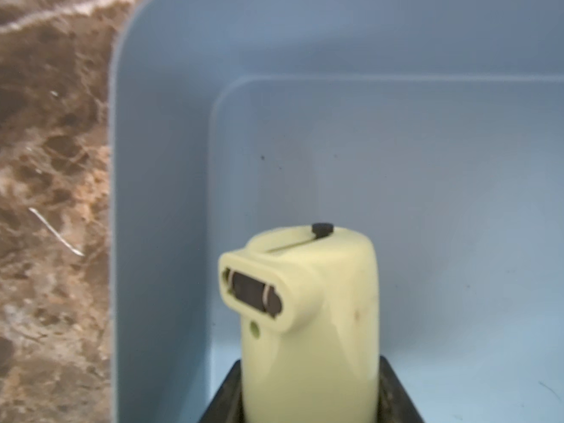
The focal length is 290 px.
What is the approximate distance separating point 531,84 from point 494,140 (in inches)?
0.89

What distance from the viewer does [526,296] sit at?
9.8 cm

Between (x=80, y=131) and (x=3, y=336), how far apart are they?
87mm

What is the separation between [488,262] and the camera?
10.0cm

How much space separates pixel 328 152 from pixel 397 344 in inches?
2.88

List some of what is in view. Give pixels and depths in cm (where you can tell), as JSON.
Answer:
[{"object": "blue-grey storage box", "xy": [478, 133], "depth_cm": 9.9}, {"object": "pale green flashlight", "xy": [308, 310]}]

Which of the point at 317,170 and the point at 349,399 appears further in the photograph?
the point at 317,170

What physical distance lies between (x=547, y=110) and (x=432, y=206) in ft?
0.171

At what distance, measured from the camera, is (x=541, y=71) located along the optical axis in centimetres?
9.3

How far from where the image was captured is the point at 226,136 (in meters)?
0.113

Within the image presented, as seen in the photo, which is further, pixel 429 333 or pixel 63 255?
pixel 63 255

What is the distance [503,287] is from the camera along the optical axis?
0.325ft

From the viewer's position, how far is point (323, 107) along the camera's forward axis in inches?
4.19

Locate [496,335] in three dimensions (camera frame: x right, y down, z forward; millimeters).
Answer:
(80, 43, 100)

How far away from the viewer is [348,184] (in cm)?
10.6

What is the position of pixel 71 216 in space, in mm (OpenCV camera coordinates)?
(-85, 2, 127)

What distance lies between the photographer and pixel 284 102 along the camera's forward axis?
109 millimetres

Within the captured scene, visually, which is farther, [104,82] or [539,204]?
[104,82]
